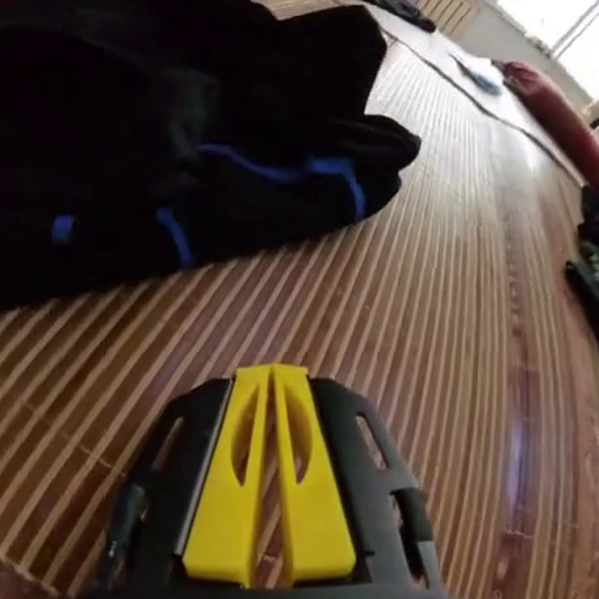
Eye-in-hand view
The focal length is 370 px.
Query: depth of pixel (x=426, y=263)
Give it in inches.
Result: 14.8 in.
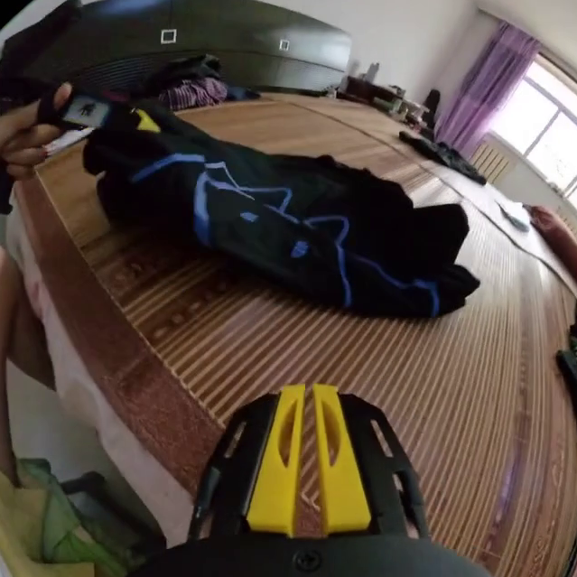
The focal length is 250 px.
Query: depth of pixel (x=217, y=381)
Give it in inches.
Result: 10.5 in.
